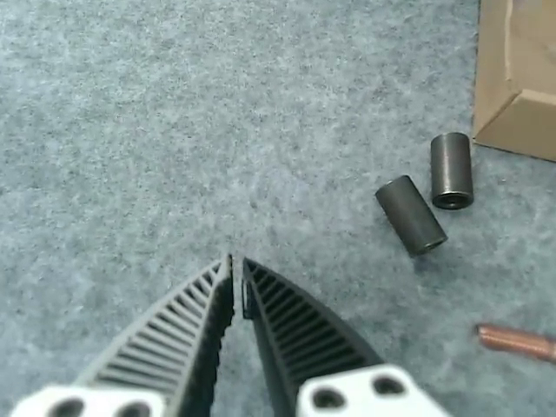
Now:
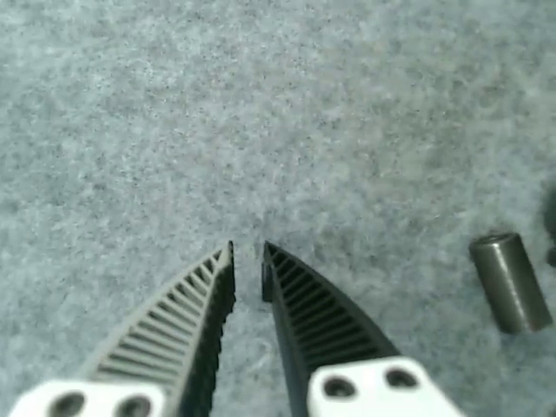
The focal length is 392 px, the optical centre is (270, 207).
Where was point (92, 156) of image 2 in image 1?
[72, 152]
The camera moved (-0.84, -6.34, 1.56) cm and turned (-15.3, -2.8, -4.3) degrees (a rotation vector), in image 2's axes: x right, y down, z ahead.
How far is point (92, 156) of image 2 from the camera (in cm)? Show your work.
Match in image 1: (72, 152)
Lens distortion: small
Corrected for the turn = (72, 152) rotated by (15.3, 2.8, 4.3) degrees = (89, 26)
Disparity in y = 26 - 156 = -130 px
Pixels from centre = 26 - 207 = -181 px
Depth = (focal length · move down - pixels from centre · move ahead) / disparity = (392 · (-6.34) - (-181) · 1.56) / (-130) = (-2485.28 - (-282.36)) / (-130) = -2202.92 / (-130) = 16.9 cm
